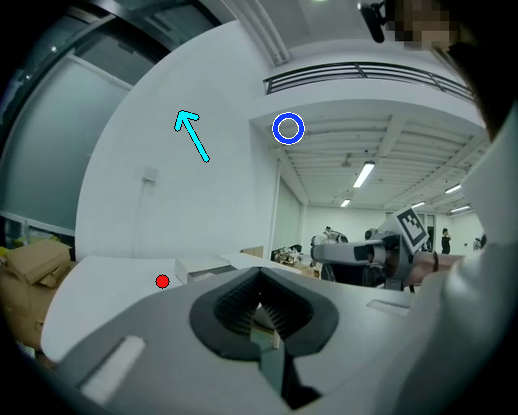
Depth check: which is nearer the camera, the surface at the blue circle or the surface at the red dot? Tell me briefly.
The surface at the red dot.
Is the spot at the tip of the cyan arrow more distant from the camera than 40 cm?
Yep
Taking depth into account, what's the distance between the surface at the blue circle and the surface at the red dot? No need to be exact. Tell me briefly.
Somewhere around 235 cm.
